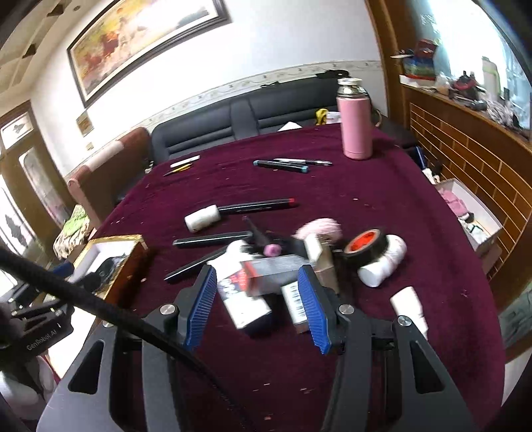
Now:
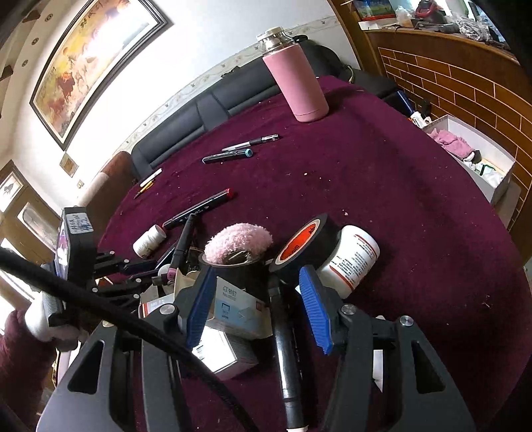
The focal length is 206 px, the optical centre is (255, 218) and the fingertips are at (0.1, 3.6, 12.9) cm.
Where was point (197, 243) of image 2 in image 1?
[271, 229]
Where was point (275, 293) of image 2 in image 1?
[343, 273]
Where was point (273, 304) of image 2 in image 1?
[341, 279]
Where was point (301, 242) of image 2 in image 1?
[366, 242]
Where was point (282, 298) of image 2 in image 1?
[347, 277]
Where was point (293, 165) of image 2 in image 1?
[345, 190]
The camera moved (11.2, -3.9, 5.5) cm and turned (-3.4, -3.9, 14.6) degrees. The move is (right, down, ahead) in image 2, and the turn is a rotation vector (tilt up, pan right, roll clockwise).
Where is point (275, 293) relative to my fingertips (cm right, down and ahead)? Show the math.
In image 1: (343, 273)
Lens distortion: too large to triangulate
Depth by eye ≈ 15.1 cm
Right of the camera ≈ 1.6 cm
Down from the camera ≈ 5.8 cm
Offset = (right, down, depth) − fingertips = (1.6, 5.8, 15.1) − (0.1, 3.6, 12.9) = (1.5, 2.2, 2.2) cm
Between the fingers? no
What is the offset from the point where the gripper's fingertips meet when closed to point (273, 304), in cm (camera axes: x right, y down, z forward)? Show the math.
In image 1: (341, 279)
Lens distortion: too large to triangulate
Depth by eye ≈ 14.5 cm
Right of the camera ≈ 1.4 cm
Down from the camera ≈ 6.5 cm
Offset = (right, down, depth) − fingertips = (1.4, 6.5, 14.5) − (0.1, 3.6, 12.9) = (1.3, 2.9, 1.6) cm
Between the fingers? no
